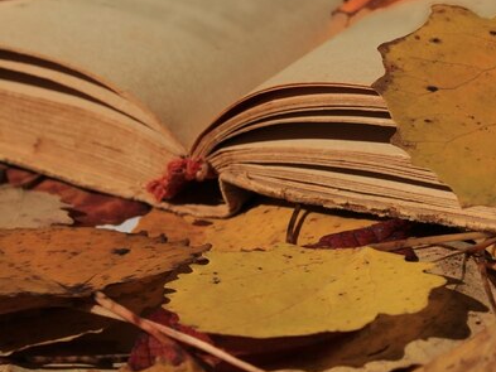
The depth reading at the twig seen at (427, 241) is 25.2 cm.
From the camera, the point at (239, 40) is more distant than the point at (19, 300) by 7.5 cm.
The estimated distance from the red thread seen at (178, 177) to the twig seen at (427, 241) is 5.4 cm.
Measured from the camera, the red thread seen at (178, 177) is 28.0 cm away.
